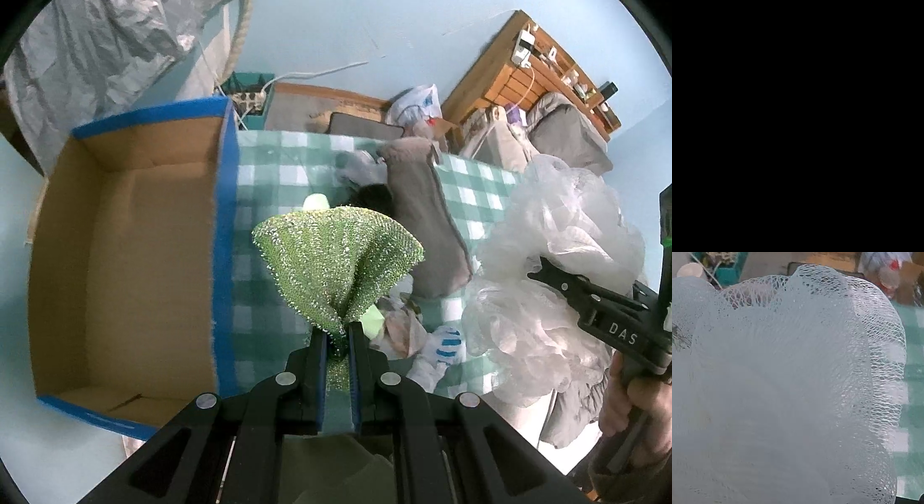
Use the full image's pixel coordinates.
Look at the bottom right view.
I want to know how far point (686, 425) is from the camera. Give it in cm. The camera is 6.0 cm from point (686, 425).
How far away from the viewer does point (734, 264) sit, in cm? That's 113.3 cm.
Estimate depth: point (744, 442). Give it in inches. 2.4 in, roughly.
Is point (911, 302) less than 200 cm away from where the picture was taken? Yes
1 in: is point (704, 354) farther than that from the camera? Yes
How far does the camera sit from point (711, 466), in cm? I'd say 5.7 cm.
